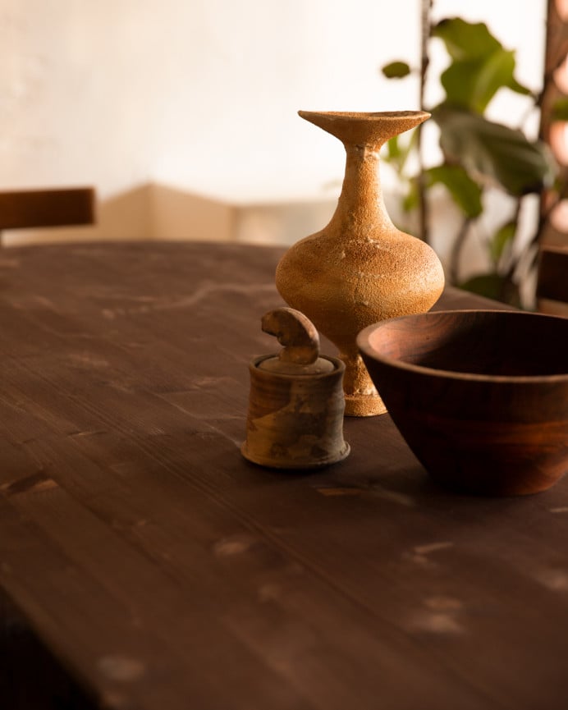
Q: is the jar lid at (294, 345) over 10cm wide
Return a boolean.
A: False
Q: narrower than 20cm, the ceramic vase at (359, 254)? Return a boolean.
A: True
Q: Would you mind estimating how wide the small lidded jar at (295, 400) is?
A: Roughly 8cm
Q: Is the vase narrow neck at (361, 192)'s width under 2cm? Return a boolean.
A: False
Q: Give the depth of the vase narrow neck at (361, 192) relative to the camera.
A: Roughly 139cm
